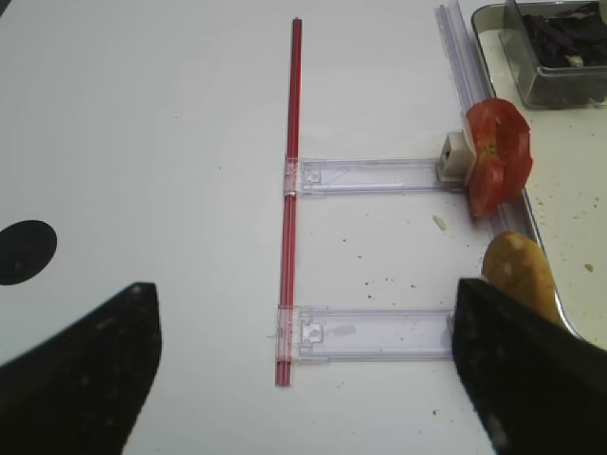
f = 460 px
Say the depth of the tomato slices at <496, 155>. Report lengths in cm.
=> About 34.4 centimeters.
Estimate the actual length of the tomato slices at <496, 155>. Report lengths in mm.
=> It's 84 millimeters long.
